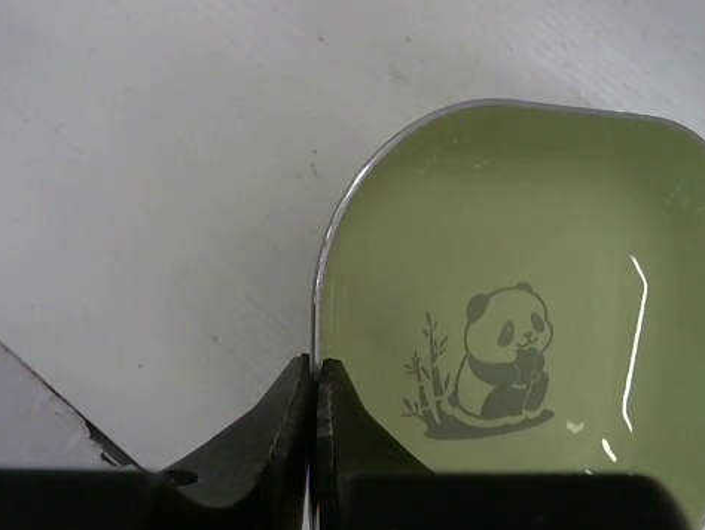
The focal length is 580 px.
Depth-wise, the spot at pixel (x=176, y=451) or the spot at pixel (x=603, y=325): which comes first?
the spot at pixel (x=603, y=325)
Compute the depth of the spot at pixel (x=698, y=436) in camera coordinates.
201 millimetres
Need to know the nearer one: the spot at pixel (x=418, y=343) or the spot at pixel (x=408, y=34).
the spot at pixel (x=418, y=343)
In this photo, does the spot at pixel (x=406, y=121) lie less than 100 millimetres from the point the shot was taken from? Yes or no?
no
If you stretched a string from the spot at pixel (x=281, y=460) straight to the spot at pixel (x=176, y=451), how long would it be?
201 millimetres
